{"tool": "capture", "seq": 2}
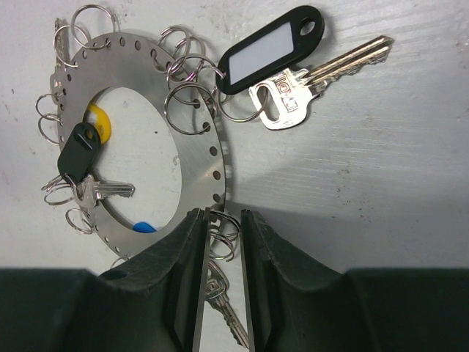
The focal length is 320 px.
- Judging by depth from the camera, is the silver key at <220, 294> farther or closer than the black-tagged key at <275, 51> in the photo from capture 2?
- Farther
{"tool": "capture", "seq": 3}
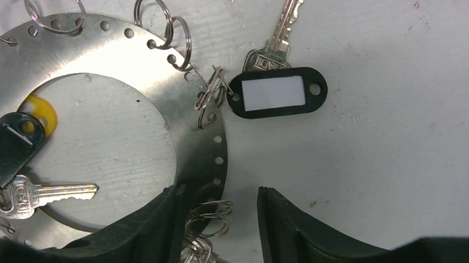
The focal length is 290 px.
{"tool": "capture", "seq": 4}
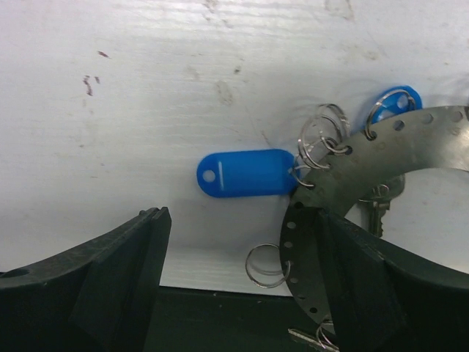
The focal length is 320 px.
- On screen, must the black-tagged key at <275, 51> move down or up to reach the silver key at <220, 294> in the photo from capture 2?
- Down
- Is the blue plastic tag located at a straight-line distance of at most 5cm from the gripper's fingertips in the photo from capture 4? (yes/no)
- Yes
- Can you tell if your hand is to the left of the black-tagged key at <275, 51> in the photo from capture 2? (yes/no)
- Yes
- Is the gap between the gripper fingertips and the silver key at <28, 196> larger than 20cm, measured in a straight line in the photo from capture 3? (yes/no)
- No
